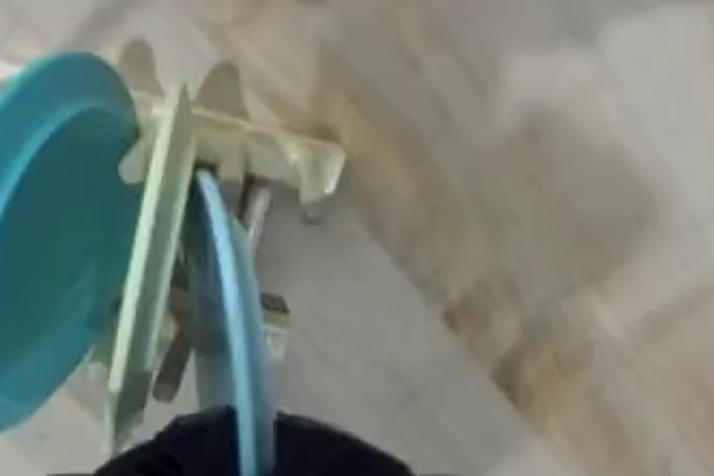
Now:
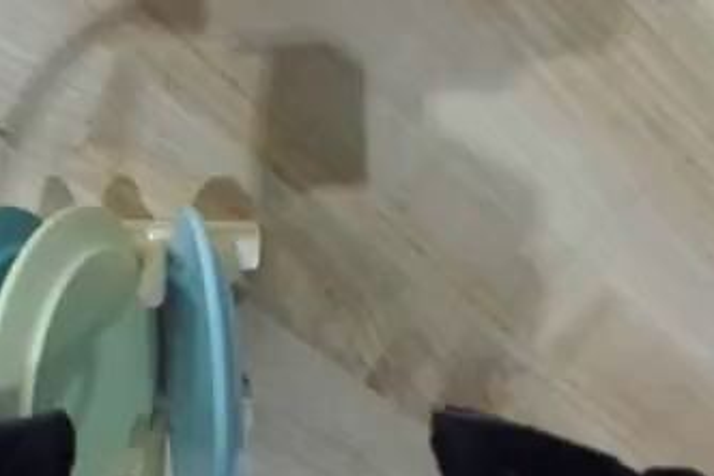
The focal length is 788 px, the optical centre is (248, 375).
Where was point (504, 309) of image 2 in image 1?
[606, 270]
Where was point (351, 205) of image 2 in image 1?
[480, 122]
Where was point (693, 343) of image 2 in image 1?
out of view
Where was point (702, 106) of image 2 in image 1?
out of view
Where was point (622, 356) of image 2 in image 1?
[711, 347]
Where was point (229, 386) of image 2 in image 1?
moved
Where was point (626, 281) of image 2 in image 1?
out of view
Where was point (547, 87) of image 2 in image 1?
out of view
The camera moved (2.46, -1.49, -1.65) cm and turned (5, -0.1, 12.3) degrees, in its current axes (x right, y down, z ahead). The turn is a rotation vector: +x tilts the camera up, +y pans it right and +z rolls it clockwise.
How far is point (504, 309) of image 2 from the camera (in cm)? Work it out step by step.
In image 1: (606, 270)
Lens distortion: small
Corrected for the turn = (606, 270) rotated by (-5, 0.1, -12.3) degrees = (580, 266)
Parallax in x = 580 - 504 = 76 px
Pixels from centre = 580 - 248 = 332 px
Depth = (focal length * move right - pixels from centre * move ahead) / parallax = (788 * 2.46 - 332 * (-1.65)) / 76 = (1938.48 - (-547.8)) / 76 = 2486.28 / 76 = 32.7 cm
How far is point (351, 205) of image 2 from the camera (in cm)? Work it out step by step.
In image 1: (480, 122)
Lens distortion: small
Corrected for the turn = (480, 122) rotated by (-5, 0.1, -12.3) degrees = (425, 153)
Parallax in x = 425 - 351 = 74 px
Pixels from centre = 425 - 248 = 177 px
Depth = (focal length * move right - pixels from centre * move ahead) / parallax = (788 * 2.46 - 177 * (-1.65)) / 74 = (1938.48 - (-292.05)) / 74 = 2230.53 / 74 = 30.1 cm
